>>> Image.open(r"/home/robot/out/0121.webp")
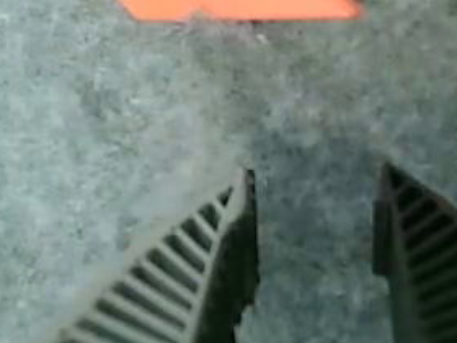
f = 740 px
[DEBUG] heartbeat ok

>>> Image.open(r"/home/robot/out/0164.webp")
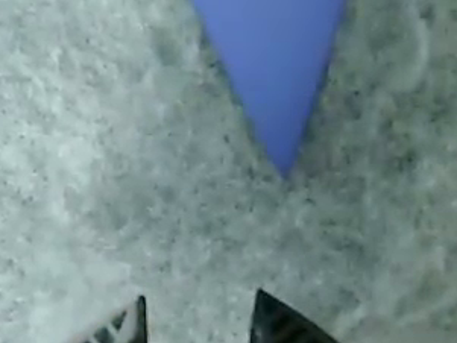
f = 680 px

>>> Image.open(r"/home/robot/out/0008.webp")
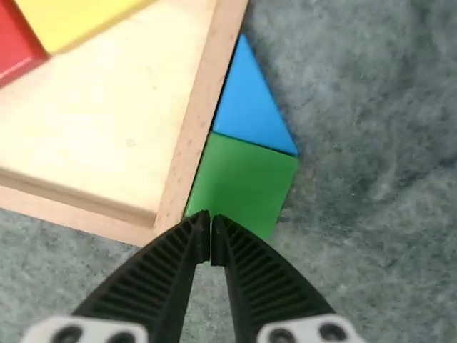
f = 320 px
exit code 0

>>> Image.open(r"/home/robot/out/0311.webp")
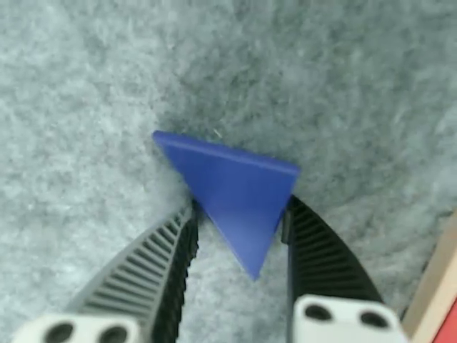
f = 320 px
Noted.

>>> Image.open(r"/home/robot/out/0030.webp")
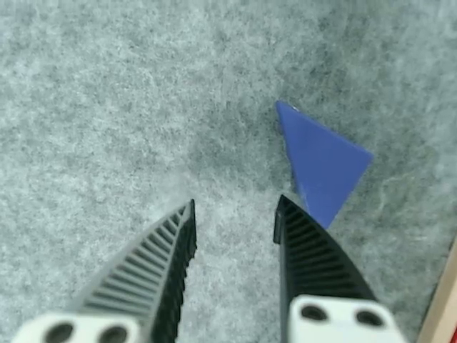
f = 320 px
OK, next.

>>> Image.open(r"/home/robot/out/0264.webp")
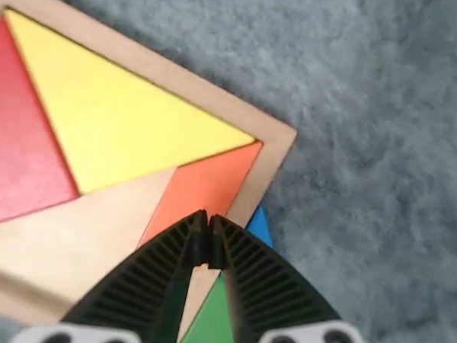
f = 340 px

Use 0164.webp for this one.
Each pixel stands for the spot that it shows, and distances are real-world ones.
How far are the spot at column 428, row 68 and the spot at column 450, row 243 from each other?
About 3.4 cm, straight-line.
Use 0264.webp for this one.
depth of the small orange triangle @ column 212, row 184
About 13.4 cm.
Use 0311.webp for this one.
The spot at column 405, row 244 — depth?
I'd say 11.9 cm.
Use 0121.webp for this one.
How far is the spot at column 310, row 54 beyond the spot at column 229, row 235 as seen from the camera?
Close to 3.3 cm.
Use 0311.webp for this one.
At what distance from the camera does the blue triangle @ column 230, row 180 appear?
10.1 cm or so.
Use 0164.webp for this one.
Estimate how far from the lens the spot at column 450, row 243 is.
I'd estimate 13.7 cm.
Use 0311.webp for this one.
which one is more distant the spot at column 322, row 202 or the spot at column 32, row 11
Farther: the spot at column 322, row 202
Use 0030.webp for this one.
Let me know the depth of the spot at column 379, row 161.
Approximately 14.2 cm.
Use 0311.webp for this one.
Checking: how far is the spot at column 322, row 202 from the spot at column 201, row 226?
Best guess: 4.3 cm.
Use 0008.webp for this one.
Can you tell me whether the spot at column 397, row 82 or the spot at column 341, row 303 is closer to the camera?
The spot at column 397, row 82 is closer.
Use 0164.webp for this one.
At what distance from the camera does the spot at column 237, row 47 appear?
Looks like 12.7 cm.
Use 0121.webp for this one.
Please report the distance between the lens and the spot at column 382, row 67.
The camera is 14.4 cm from the spot at column 382, row 67.
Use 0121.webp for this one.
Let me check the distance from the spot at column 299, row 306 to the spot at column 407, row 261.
~4.0 cm
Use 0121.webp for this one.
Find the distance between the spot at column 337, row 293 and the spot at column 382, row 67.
Straight line: 4.5 cm.
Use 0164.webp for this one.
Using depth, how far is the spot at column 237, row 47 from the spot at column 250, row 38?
Looks like 0.3 cm.
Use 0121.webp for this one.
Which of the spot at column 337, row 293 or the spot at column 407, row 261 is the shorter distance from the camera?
That's the spot at column 407, row 261.
